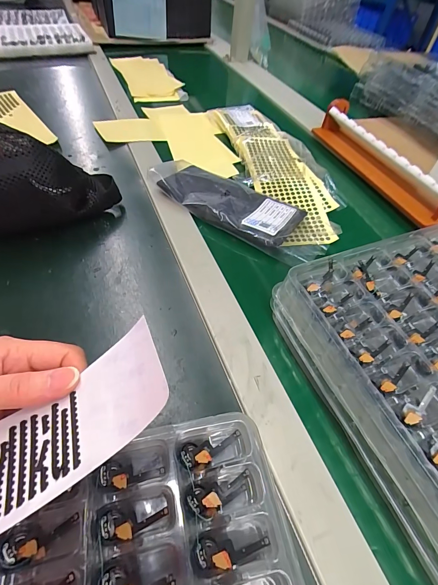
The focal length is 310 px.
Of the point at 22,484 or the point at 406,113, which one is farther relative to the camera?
the point at 406,113

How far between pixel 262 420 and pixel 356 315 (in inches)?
4.53

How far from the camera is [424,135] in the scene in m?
0.60

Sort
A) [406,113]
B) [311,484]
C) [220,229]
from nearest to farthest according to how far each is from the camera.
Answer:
[311,484]
[220,229]
[406,113]

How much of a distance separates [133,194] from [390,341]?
0.36 m

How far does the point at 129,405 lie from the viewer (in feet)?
0.51

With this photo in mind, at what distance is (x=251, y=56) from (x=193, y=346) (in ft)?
3.17

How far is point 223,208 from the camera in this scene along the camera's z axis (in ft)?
1.33

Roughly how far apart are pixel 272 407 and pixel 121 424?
0.462ft

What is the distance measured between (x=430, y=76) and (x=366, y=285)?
2.044ft

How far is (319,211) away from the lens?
0.43 metres

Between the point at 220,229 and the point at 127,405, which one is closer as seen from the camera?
the point at 127,405

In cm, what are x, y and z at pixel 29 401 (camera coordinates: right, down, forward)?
(-10.7, 6.2, 17.4)

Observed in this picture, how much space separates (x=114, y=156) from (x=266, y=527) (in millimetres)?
510

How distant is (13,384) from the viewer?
172 mm

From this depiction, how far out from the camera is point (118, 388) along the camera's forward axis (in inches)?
6.49

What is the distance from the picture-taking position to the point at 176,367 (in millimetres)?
272

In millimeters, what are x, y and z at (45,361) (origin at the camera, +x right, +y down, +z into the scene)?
(-105, 42, 188)

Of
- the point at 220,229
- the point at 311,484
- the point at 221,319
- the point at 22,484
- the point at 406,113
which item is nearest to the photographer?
the point at 22,484

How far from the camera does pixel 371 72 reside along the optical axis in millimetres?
736

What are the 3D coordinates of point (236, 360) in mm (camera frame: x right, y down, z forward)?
(15, 62, 279)

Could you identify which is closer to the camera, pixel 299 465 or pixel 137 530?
pixel 137 530

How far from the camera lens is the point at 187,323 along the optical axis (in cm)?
30.3
